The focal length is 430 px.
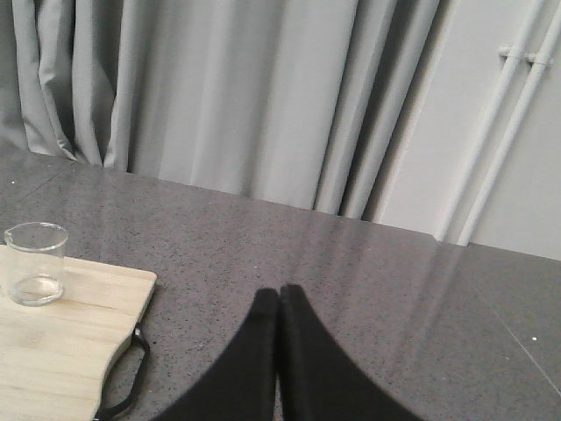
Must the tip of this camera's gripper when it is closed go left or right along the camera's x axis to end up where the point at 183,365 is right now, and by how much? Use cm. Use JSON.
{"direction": "left", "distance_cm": 9.0}

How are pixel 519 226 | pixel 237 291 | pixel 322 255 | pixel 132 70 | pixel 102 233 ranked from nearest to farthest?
pixel 237 291
pixel 102 233
pixel 322 255
pixel 132 70
pixel 519 226

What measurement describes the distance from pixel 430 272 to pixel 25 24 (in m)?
0.733

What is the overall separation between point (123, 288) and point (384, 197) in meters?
0.524

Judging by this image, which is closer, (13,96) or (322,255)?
(322,255)

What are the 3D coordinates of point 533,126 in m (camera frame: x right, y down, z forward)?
(0.437, -0.130, 0.759)

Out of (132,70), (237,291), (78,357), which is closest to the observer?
(78,357)

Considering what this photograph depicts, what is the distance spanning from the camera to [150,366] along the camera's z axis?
14.90 inches

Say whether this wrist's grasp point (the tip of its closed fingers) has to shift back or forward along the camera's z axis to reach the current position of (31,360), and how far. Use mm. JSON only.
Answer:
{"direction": "forward", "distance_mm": 215}

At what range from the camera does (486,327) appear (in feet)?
1.863

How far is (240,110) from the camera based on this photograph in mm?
745

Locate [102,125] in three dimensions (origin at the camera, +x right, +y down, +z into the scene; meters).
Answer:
(-0.313, -0.130, 0.748)

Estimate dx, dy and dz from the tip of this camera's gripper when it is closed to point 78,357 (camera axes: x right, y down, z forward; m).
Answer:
(-0.164, 0.093, 0.228)

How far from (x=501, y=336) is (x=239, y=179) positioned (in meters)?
0.481

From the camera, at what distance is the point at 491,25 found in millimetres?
704

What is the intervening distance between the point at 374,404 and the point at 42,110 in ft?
2.612

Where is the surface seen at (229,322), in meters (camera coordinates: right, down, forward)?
(-0.058, 0.128, 0.456)

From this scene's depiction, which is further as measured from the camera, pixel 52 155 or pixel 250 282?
pixel 52 155

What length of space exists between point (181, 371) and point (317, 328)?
12.95 inches

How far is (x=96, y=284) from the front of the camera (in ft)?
1.428

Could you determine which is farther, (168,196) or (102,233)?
(168,196)

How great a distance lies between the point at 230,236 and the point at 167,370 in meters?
0.277

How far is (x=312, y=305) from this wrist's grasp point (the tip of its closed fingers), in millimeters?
417

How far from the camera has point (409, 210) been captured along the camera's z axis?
2.682ft

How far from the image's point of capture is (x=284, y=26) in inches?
27.90

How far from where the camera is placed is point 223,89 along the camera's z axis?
2.377 feet

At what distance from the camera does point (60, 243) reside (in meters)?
0.382
